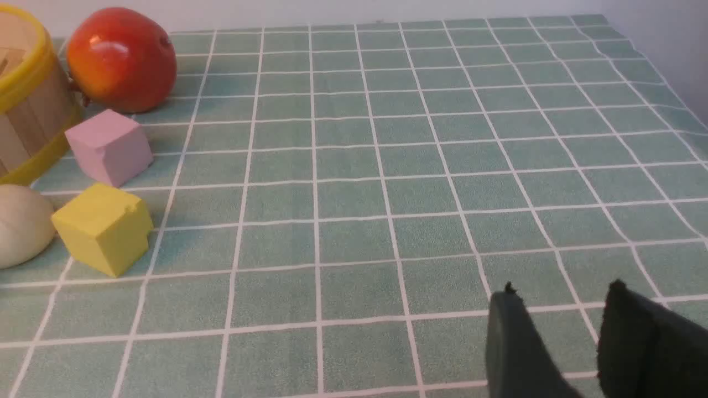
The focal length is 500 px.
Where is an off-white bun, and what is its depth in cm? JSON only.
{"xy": [19, 225], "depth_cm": 28.0}
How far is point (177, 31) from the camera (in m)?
0.531
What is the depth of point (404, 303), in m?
0.276
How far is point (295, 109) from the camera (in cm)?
42.3
